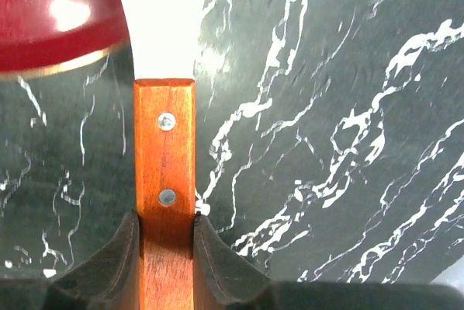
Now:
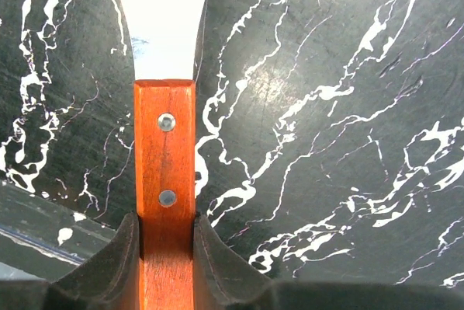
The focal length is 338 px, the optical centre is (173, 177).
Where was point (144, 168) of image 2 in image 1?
moved
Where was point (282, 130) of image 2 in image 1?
[218, 152]
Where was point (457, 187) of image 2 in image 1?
[383, 158]
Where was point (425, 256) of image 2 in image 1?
[373, 218]
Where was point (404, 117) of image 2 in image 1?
[323, 113]
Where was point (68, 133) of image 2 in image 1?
[13, 205]
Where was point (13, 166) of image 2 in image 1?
out of view
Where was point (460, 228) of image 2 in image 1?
[395, 189]
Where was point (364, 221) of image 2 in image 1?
[313, 205]
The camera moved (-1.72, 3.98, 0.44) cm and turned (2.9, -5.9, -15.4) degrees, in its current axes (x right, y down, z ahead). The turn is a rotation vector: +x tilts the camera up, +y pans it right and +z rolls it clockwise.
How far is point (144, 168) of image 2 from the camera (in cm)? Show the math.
In image 1: it moved, so can't triangulate
Depth ≈ 12.9 cm
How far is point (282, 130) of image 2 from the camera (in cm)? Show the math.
In image 1: (218, 152)
Lens distortion: small
Without the rotation = (218, 152) rotated by (-2.9, 5.9, 15.4) degrees = (256, 186)
Parallax in y = 186 - 130 = 56 px
Pixels from centre = 186 - 177 = 9 px
Depth = (focal length × move down - pixels from centre × move ahead) / parallax = (338 × 3.98 - 9 × 0.44) / 56 = (1345.24 - 3.96) / 56 = 1341.28 / 56 = 24.0 cm
